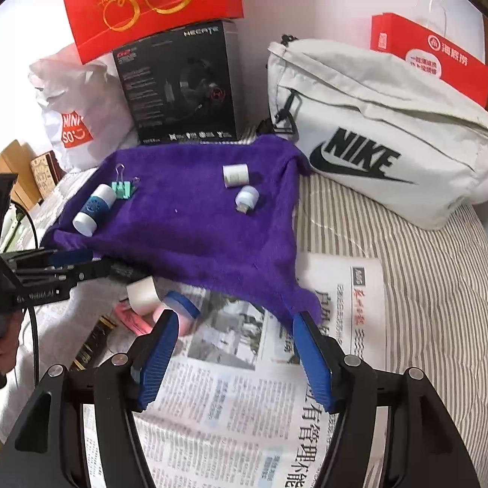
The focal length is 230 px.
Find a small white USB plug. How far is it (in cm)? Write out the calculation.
Location: (246, 198)
Edges: (240, 212), (252, 186)
Apparent span = √((252 − 240)² + (212 − 186)²) = 29 px
True span ≈ 3.4 cm
Depth = focal length × true span ÷ apparent span = 230 × 3.4 ÷ 29 = 27.0 cm
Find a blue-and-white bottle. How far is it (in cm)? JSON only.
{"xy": [95, 209], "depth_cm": 27.5}
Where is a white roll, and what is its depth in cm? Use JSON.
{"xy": [236, 175], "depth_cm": 28.3}
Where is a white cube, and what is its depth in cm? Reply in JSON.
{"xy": [142, 297], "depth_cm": 19.7}
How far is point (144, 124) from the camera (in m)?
0.381
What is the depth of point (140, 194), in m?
0.319
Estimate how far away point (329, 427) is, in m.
0.130
